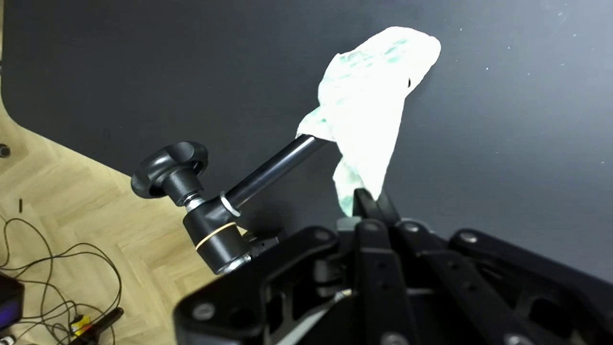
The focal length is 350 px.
The nearer to the camera, of the point at (581, 234) and the point at (101, 218), is the point at (581, 234).
The point at (532, 248) is at a depth of 18.5 inches.
Along the camera's viewing axis, the point at (593, 49) is 15.5 inches out.
Between the point at (483, 153) and the point at (333, 326), the object deeper in the scene is the point at (483, 153).
The point at (228, 133) is at a depth of 21.1 inches.
The point at (101, 218) and the point at (532, 248) are 69.6 inches apart.
